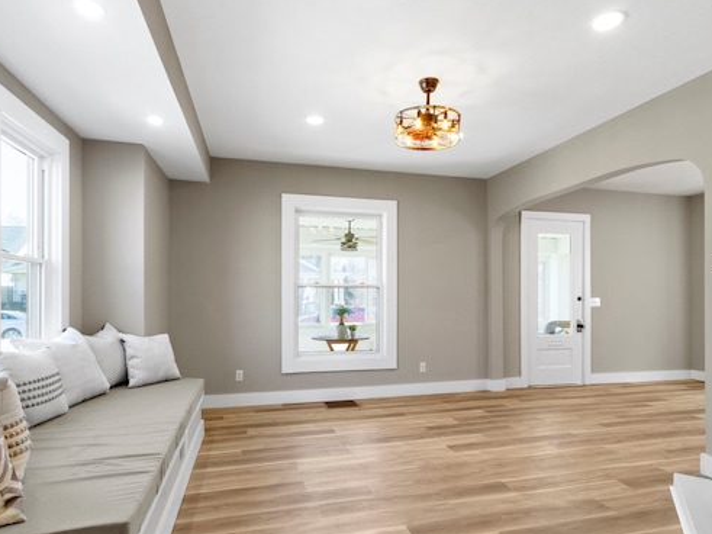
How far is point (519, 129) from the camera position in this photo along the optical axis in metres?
3.98

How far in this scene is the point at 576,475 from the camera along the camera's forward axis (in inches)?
116

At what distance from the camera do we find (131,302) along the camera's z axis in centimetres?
382

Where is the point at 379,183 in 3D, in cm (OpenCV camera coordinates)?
(27, -96, 540)

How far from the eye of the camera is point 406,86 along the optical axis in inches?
126

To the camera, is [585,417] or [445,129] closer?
[445,129]

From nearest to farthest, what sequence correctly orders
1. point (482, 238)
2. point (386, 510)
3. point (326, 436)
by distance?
1. point (386, 510)
2. point (326, 436)
3. point (482, 238)

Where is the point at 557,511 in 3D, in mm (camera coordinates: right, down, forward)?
(1094, 1325, 2447)

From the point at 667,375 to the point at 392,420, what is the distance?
14.2 ft

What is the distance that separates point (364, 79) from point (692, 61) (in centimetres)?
199

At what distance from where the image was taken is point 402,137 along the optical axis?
10.0 ft

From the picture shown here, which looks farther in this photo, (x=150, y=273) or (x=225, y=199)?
(x=225, y=199)

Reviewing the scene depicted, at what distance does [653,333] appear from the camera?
6.18m

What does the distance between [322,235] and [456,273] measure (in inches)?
65.5

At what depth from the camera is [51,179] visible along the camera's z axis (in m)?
3.39

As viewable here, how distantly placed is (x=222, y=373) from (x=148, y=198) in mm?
1964

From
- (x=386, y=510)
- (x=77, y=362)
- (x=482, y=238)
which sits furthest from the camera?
(x=482, y=238)

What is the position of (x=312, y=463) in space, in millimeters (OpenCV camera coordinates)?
(-297, 1358, 3196)

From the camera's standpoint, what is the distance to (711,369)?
2.82 metres

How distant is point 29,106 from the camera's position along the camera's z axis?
9.59ft

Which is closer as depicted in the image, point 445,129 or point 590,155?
point 445,129

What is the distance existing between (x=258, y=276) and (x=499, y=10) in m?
3.53

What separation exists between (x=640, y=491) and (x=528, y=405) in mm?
2138
